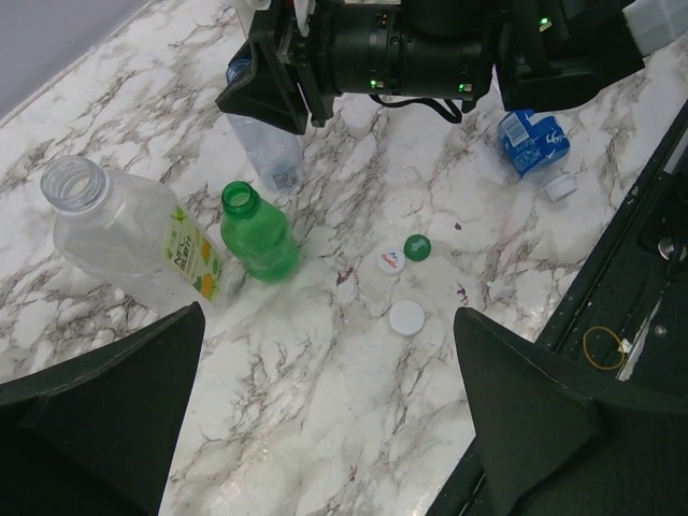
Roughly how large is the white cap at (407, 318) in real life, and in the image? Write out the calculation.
Real size ≈ 3.8 cm
Edge pixels: (389, 318), (425, 318)
Apparent size = 425 − 389 = 36 px
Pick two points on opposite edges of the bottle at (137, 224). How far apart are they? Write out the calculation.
Real size ≈ 9.2 cm
Edge pixels: (106, 281), (160, 184)
Apparent size = √((160 − 106)² + (281 − 184)²) = 111 px
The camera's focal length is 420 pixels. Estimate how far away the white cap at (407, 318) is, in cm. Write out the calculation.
Depth = focal length × real size / apparent size = 420 × 3.8 / 36 = 44.3 cm
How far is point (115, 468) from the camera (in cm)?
9.2
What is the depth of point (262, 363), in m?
0.450
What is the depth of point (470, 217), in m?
0.502
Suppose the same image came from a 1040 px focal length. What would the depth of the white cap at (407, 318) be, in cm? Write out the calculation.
Depth = focal length × real size / apparent size = 1040 × 3.8 / 36 = 109.8 cm
